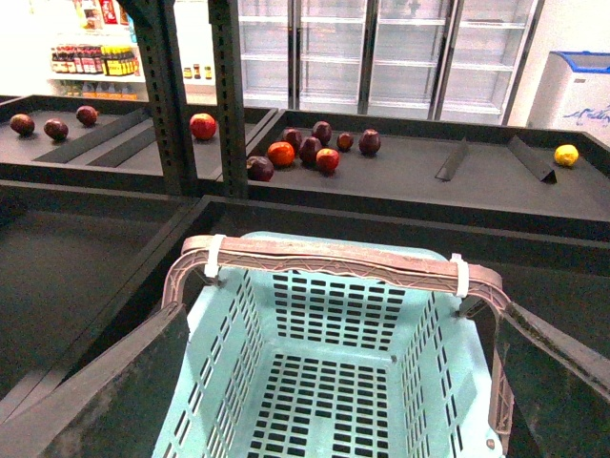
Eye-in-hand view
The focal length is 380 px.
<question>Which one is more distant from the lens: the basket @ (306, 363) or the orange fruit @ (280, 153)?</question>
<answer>The orange fruit</answer>
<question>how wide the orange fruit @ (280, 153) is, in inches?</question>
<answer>Roughly 3.5 inches</answer>
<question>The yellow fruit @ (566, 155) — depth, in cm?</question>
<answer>Roughly 127.3 centimeters</answer>
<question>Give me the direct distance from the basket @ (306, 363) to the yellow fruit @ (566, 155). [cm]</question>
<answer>Roughly 121.0 centimeters</answer>
